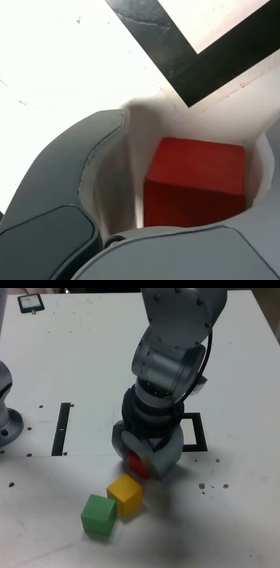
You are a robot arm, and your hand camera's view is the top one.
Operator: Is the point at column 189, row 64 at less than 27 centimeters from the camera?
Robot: Yep.
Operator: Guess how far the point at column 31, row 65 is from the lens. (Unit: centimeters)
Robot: Roughly 15.5 centimeters from the viewpoint.
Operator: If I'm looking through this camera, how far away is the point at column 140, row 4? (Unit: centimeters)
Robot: 12.7 centimeters or so.
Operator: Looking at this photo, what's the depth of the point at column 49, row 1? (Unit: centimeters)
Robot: It's about 13.6 centimeters away.
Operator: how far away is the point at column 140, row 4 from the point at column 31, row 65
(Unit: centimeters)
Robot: I'd say 6.8 centimeters.
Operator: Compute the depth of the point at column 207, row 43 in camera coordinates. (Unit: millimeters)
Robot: Its depth is about 127 millimeters.
